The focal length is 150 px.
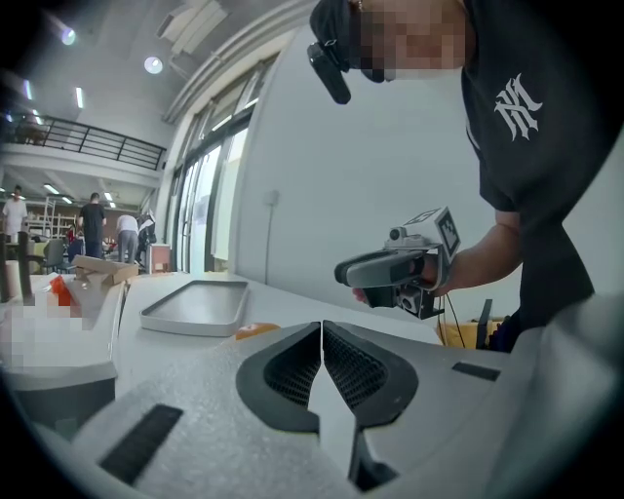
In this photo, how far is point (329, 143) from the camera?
1.853 ft

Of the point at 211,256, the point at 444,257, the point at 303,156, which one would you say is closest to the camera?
the point at 444,257

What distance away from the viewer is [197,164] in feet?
4.249

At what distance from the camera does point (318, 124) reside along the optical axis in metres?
0.573

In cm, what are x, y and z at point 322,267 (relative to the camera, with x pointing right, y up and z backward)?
(3.8, -9.3, -62.1)

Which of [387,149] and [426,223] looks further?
[387,149]

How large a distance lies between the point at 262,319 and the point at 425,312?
0.384 metres

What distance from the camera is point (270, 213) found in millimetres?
710

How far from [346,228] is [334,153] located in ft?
1.067

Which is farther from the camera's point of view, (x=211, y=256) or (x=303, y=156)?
(x=211, y=256)

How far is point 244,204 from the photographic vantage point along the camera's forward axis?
0.776 meters

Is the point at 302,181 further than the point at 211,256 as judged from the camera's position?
No

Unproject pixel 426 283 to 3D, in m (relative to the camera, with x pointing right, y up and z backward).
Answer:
(0.154, -0.051, -0.168)

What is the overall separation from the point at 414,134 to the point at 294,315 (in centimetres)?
78.8

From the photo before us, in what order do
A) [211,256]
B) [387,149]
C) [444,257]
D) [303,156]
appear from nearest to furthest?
[444,257] < [387,149] < [303,156] < [211,256]

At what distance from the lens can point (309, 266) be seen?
64.5cm

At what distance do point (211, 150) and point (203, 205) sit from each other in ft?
1.913

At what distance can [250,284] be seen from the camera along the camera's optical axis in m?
0.651

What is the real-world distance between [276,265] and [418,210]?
66.1 centimetres

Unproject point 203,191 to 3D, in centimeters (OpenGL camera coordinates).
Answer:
(-114.1, 56.4, -126.8)

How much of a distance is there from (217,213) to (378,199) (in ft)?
4.368

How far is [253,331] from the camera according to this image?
23.5 cm

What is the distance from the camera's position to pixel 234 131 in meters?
1.043
